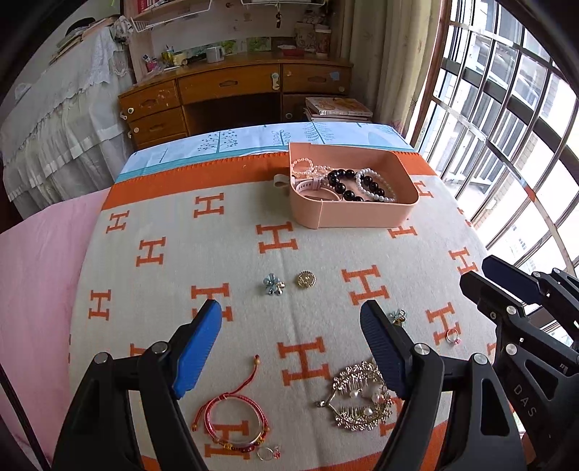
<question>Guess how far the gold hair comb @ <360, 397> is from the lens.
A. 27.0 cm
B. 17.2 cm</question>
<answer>B</answer>
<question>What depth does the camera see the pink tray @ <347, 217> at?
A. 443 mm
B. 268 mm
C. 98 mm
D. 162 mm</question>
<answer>B</answer>
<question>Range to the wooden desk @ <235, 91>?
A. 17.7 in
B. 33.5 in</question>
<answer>B</answer>
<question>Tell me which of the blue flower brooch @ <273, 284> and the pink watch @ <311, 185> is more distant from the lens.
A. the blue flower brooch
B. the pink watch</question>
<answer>B</answer>
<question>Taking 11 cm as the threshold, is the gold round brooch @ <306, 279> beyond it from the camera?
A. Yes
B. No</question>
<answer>A</answer>
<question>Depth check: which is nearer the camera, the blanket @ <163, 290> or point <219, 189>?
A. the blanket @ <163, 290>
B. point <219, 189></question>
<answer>A</answer>
